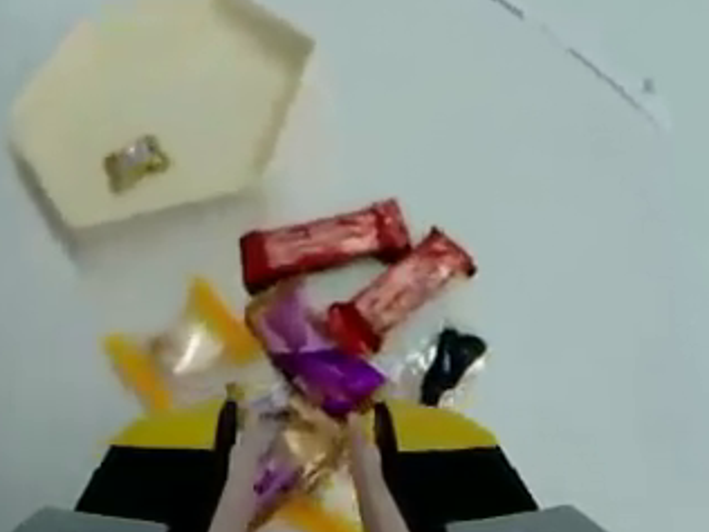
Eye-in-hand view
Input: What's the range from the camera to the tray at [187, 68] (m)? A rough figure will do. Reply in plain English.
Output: The tray at [187, 68] has a depth from the camera of 0.31 m.
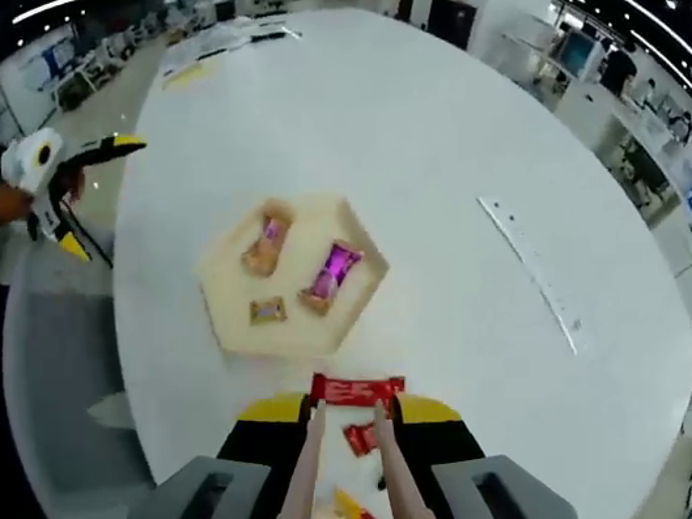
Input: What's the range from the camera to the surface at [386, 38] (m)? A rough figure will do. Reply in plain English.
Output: The surface at [386, 38] has a depth from the camera of 0.83 m.
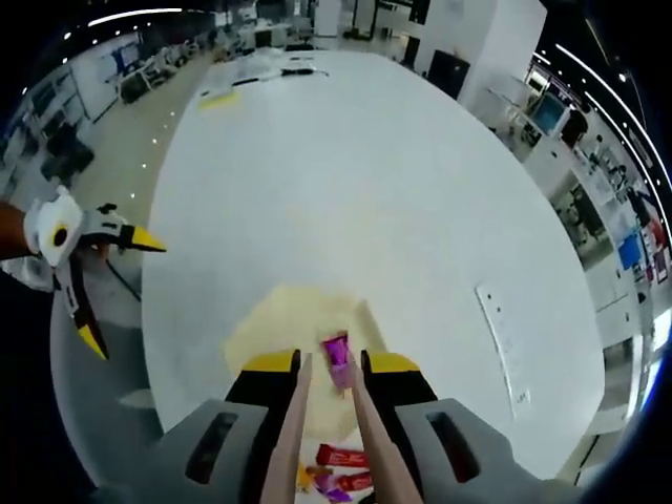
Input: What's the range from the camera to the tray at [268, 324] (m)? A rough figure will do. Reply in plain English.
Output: The tray at [268, 324] has a depth from the camera of 0.28 m.
